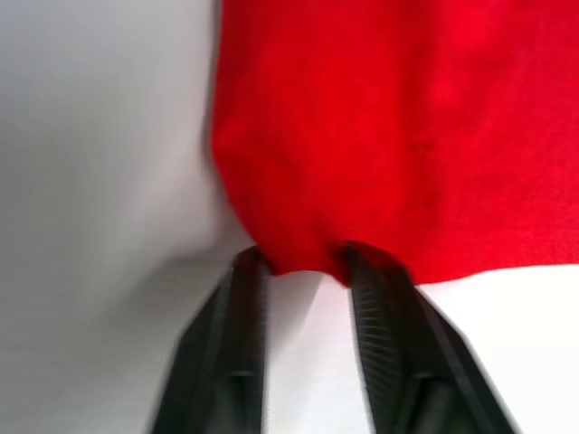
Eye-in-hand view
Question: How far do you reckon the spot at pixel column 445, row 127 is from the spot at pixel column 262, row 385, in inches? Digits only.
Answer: 3.4

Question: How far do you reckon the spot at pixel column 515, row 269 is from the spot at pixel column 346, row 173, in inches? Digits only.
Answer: 3.3

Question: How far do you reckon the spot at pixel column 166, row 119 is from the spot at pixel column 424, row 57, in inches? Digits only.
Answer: 2.9

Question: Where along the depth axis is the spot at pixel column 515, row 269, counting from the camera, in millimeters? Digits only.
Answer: 133

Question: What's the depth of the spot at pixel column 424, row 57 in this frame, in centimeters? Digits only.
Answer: 9.9

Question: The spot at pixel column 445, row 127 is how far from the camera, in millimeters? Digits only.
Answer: 105

